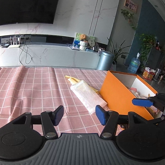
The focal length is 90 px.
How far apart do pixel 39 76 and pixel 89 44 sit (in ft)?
4.858

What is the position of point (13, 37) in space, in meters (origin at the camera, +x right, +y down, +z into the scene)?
(-1.192, -0.802, 1.175)

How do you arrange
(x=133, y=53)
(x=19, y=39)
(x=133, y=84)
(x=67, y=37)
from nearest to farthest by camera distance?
(x=133, y=84)
(x=19, y=39)
(x=67, y=37)
(x=133, y=53)

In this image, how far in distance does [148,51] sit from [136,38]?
52.9 cm

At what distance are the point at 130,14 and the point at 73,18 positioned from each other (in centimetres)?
145.4

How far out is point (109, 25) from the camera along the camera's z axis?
1.697 meters

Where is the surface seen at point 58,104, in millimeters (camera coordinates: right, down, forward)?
(-84, 77, 323)

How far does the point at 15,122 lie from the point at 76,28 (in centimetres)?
180.9

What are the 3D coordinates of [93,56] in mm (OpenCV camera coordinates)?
(216, -478, 1723)

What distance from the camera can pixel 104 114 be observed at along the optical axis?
0.338 feet

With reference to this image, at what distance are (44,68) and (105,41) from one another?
173.4cm

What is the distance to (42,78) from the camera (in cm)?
43.4

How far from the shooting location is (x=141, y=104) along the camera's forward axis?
0.640 ft

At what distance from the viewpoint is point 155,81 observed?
245.5cm

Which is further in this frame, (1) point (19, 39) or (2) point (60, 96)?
(1) point (19, 39)

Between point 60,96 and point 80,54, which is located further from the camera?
point 80,54

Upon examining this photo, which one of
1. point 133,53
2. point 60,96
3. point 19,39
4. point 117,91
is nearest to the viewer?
point 117,91

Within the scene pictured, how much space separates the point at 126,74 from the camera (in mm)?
428

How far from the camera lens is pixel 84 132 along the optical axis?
0.253 m

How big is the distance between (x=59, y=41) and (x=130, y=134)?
178.9 centimetres

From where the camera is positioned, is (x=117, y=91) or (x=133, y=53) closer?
(x=117, y=91)

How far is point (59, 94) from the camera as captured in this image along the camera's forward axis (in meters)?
0.368

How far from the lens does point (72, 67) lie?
1.677 m
